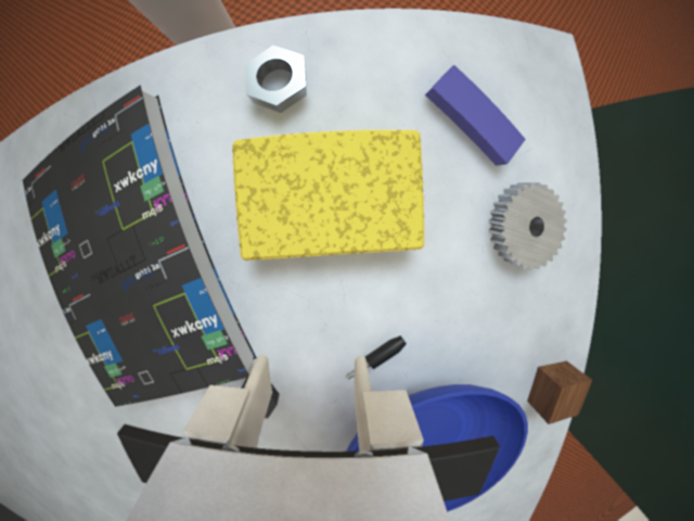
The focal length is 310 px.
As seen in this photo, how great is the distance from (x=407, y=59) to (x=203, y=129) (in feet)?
0.43

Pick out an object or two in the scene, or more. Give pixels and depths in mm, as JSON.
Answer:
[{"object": "book", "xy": [133, 258], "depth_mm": 151}, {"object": "block", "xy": [476, 116], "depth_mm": 156}, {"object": "sponge", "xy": [329, 193], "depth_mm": 146}, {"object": "nut", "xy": [272, 64], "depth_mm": 148}, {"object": "plug", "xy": [382, 354], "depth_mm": 187}, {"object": "gear", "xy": [517, 219], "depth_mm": 168}]

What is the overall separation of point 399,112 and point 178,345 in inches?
7.55

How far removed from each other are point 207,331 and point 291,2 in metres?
1.12

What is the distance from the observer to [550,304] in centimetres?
20.1

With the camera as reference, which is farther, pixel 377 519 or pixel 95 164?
pixel 95 164

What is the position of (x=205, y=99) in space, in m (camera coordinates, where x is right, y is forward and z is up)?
(-0.086, 0.157, 0.098)

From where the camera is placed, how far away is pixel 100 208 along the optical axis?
0.468ft

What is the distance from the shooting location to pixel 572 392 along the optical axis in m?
0.18

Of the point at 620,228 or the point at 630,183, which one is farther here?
the point at 620,228

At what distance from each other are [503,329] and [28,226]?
1.278ft

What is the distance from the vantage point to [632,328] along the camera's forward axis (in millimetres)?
397

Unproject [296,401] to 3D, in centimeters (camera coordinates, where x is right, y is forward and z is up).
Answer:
(-3.6, 20.2, -9.9)

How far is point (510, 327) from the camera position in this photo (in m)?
0.20

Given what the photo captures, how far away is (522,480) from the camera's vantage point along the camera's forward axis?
249mm

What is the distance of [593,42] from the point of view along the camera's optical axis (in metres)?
0.85

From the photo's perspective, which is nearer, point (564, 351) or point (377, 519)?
point (377, 519)

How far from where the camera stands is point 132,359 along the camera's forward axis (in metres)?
0.16
